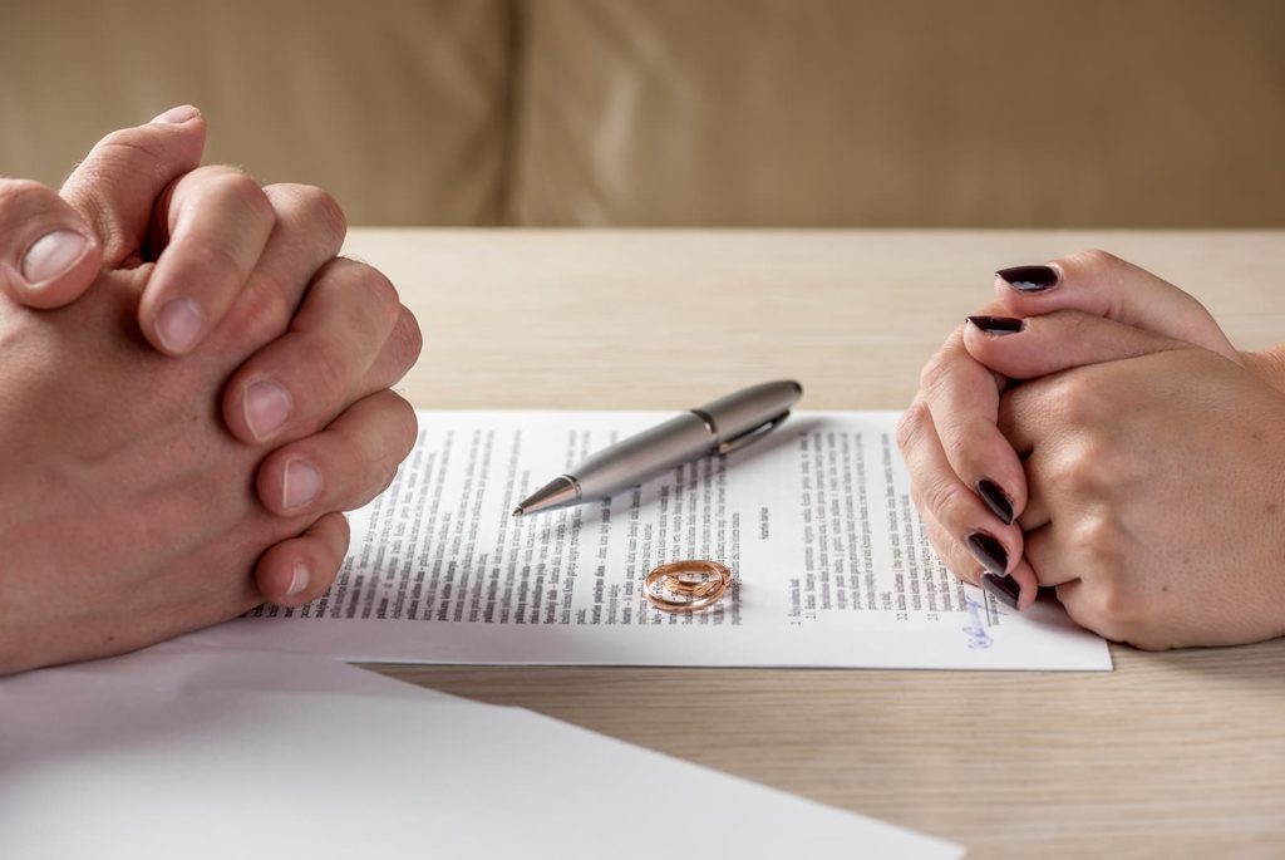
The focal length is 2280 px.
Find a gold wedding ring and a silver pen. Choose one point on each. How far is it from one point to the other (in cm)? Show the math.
Gold wedding ring: at (687, 585), depth ≈ 56.6 cm
Silver pen: at (670, 443), depth ≈ 63.5 cm
Gap across the image ≈ 3.5 cm
Depth gap = 63.5 − 56.6 = 6.9 cm
Straight-line distance = √(gap across the image² + depth gap²) = √(3.5² + 6.9²) = 7.7 cm
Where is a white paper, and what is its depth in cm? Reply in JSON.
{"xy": [600, 553], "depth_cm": 59.0}
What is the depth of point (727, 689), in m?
0.53
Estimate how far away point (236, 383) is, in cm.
54.0
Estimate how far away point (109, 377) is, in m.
0.53
